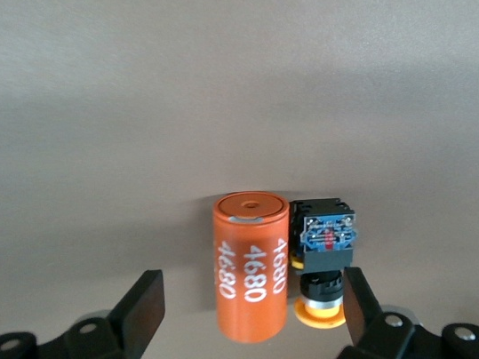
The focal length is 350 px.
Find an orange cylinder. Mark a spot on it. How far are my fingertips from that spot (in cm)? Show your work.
Where the fingertips would meet: at (254, 279), depth ≈ 16.4 cm
Orange cylinder: at (251, 219), depth ≈ 19.5 cm
Forward = object depth - fingertip depth = 19.5 - 16.4 = 3.1 cm
Right of the fingertips ≈ -0.4 cm
Down from the fingertips ≈ -2.3 cm
Total distance = √(forward² + right² + down²) = √(3.1² + (-0.4)² + (-2.3)²) = 3.9 cm
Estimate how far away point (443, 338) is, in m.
0.10
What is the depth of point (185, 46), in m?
0.20
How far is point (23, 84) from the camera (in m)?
0.19
